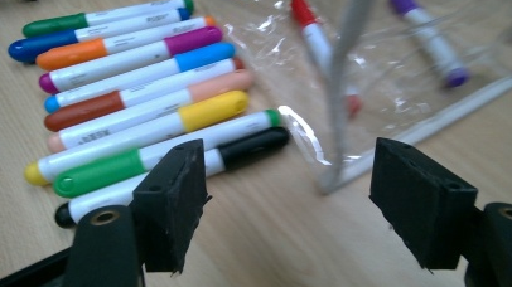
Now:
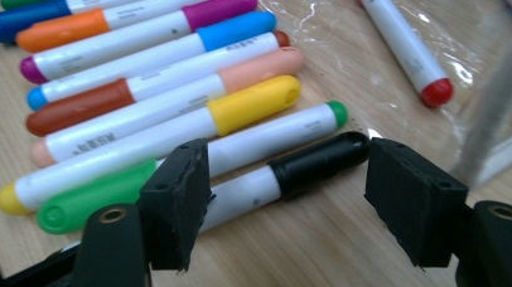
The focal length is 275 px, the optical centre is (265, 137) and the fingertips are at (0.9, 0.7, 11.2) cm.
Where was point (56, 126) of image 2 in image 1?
[66, 124]
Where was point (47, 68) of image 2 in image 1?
[59, 82]
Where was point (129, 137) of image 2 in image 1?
[120, 132]
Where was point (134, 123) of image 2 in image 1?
[124, 123]
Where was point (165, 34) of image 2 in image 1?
[150, 58]
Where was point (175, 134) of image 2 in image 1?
[154, 130]
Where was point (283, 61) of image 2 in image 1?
[236, 80]
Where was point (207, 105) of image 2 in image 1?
[178, 110]
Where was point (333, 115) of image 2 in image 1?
[268, 119]
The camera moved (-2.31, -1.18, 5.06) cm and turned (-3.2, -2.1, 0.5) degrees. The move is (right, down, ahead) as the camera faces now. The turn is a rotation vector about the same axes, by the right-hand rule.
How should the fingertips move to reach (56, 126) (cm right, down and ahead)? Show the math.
Match in image 1: (66, 124)
Lens distortion: small
Corrected for the turn = (66, 124) rotated by (3.2, 2.1, -0.5) degrees = (80, 111)
Shift in x = 80 - 56 = 24 px
Pixels from centre = 80 - 265 = -185 px
Depth = (focal length * move right - pixels from centre * move ahead) / shift = (275 * (-2.31) - (-185) * 5.06) / 24 = (-635.25 - (-936.1)) / 24 = 300.85 / 24 = 12.5 cm
Right of the camera = (x - centre x) * depth / focal length = (56 - 265) * 12.5 / 275 = -9.5 cm
Down from the camera = (y - centre y) * depth / focal length = (126 - 137) * 12.5 / 275 = -0.5 cm
Offset = (right, down, depth) - fingertips = (-9.5, -0.5, 12.5) - (0.9, 0.7, 11.2) = (-10.4, -1.2, 1.3) cm
Is that point where the fingertips would close? no
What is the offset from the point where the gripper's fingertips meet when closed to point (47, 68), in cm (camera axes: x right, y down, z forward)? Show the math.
Match in image 1: (59, 82)
Lens distortion: small
Corrected for the turn = (59, 82) rotated by (3.2, 2.1, -0.5) degrees = (71, 69)
Shift in x = 71 - 47 = 24 px
Pixels from centre = 71 - 265 = -194 px
Depth = (focal length * move right - pixels from centre * move ahead) / shift = (275 * (-2.31) - (-194) * 5.06) / 24 = (-635.25 - (-981.64)) / 24 = 346.39 / 24 = 14.4 cm
Right of the camera = (x - centre x) * depth / focal length = (47 - 265) * 14.4 / 275 = -11.4 cm
Down from the camera = (y - centre y) * depth / focal length = (68 - 137) * 14.4 / 275 = -3.6 cm
Offset = (right, down, depth) - fingertips = (-11.4, -3.6, 14.4) - (0.9, 0.7, 11.2) = (-12.3, -4.3, 3.2) cm
Is that point where the fingertips would close? no
